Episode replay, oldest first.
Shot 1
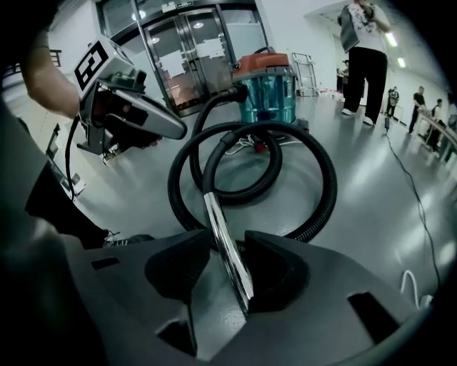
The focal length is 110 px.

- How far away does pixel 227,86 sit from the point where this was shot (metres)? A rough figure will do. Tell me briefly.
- 2.07 m from the camera.
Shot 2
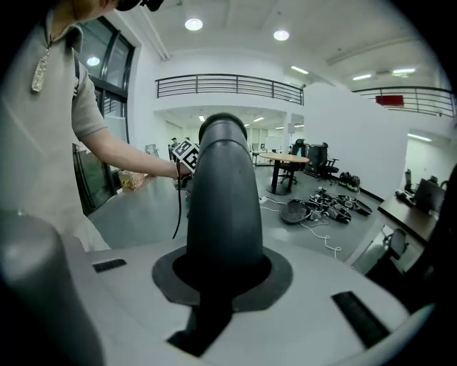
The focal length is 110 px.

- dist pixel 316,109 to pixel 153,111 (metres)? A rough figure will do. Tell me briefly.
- I'd say 6.33 m.
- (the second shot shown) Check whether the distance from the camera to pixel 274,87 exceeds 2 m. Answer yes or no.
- Yes.
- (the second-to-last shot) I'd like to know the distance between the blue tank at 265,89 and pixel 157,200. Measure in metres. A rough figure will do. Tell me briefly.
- roughly 0.68 m
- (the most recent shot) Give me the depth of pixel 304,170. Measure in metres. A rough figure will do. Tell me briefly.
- It's 3.61 m away.
